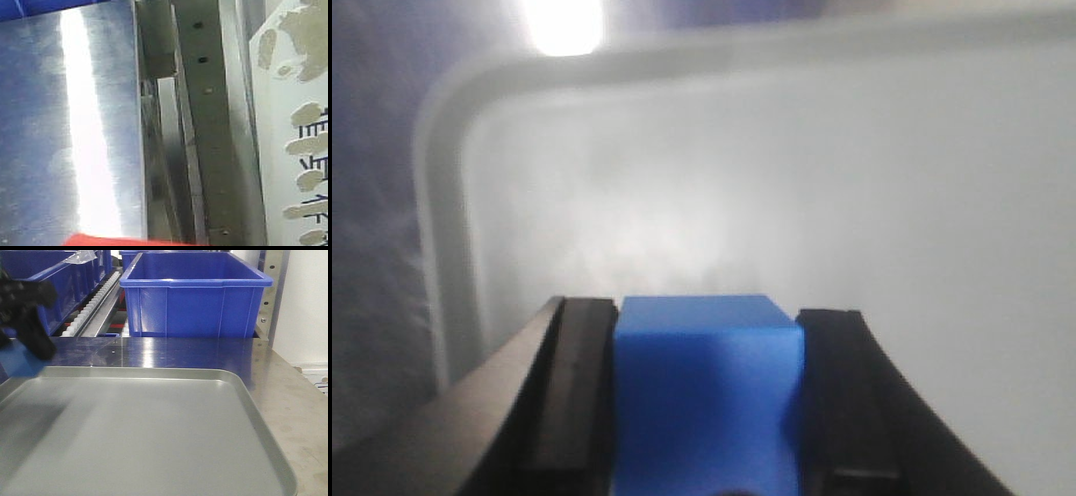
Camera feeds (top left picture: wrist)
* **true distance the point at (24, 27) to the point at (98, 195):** 21.3 centimeters
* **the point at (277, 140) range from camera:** 90.2 centimeters
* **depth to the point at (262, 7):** 80.9 centimeters
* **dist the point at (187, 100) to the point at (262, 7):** 14.8 centimeters
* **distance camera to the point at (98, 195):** 37.7 centimeters
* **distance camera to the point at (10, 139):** 42.8 centimeters
